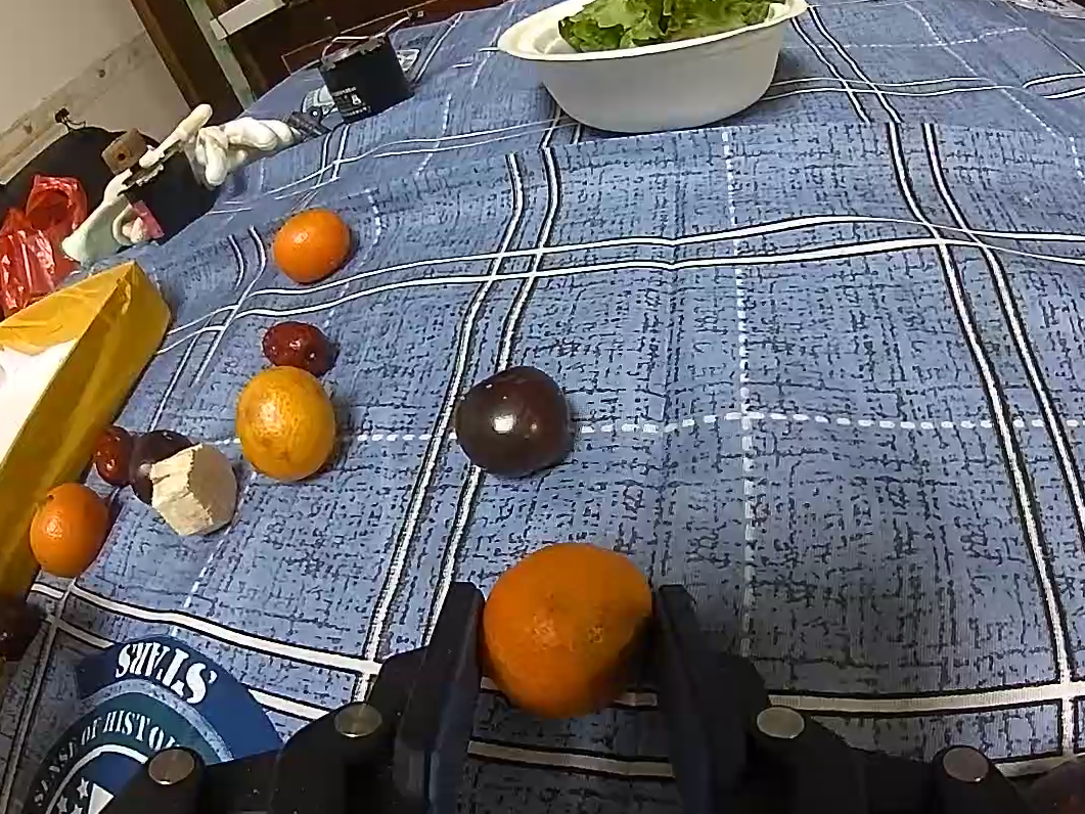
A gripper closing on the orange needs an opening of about 2.8 centimeters.
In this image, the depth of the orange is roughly 10.2 centimeters.
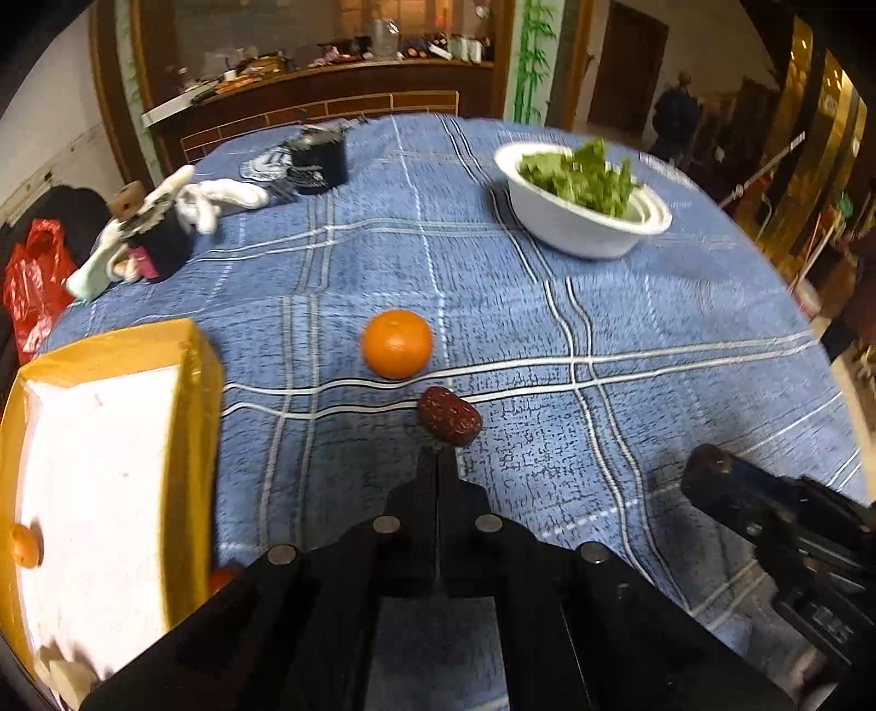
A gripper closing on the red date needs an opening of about 2.1 centimeters.
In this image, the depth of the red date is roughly 14.7 centimeters.
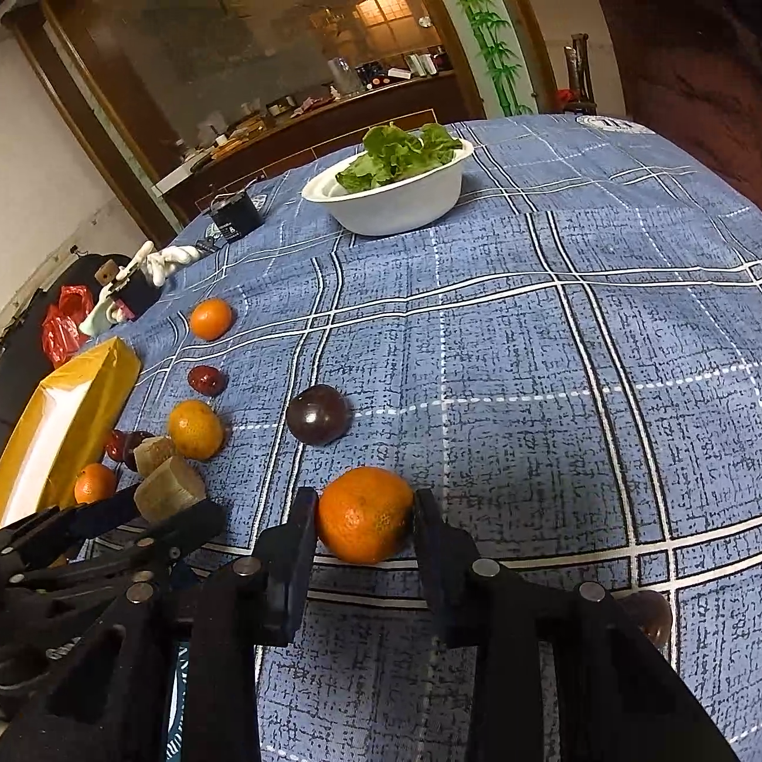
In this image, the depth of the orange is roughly 10.2 centimeters.
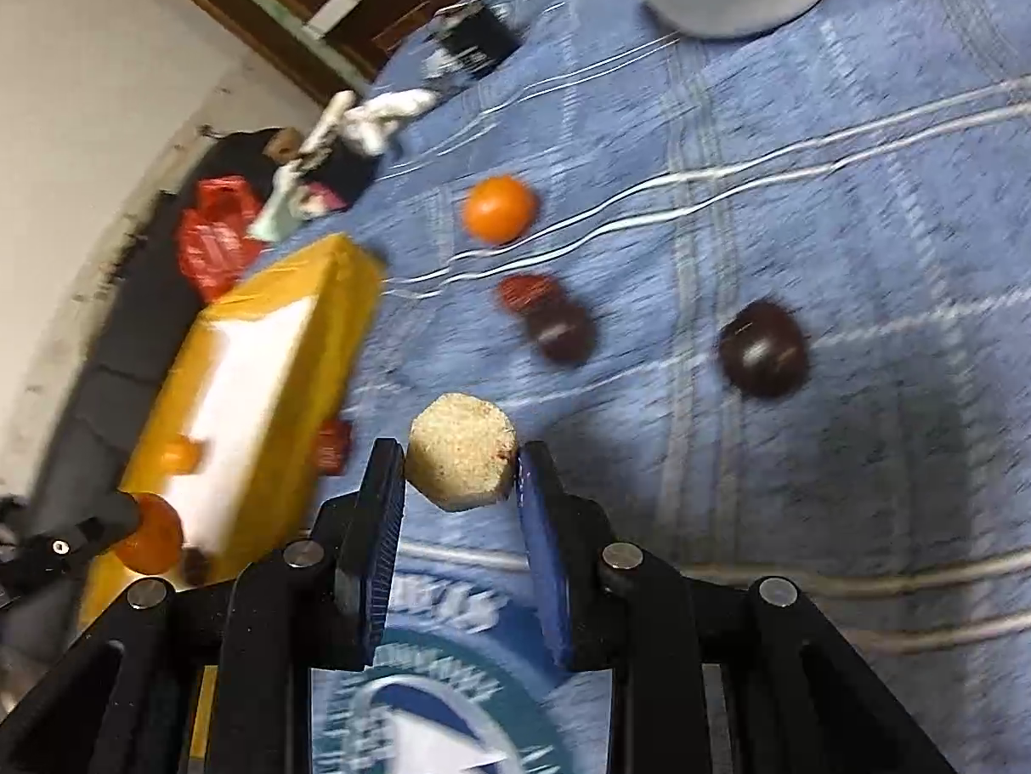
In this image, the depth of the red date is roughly 21.2 centimeters.
